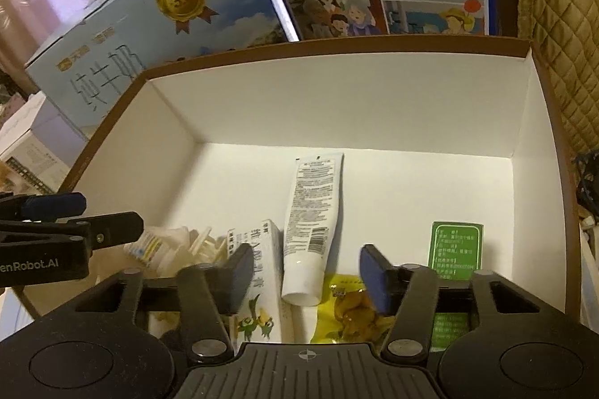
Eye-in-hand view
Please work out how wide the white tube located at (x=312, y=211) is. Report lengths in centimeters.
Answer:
3.9 centimeters
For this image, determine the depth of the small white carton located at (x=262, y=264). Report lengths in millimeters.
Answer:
235 millimeters
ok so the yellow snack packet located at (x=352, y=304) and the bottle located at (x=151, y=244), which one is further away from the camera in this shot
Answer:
the bottle
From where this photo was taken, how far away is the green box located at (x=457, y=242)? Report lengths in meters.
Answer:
0.168 meters
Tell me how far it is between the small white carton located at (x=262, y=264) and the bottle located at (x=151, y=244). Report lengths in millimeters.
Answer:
95 millimeters
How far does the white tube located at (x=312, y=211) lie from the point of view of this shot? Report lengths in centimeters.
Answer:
27.0 centimeters
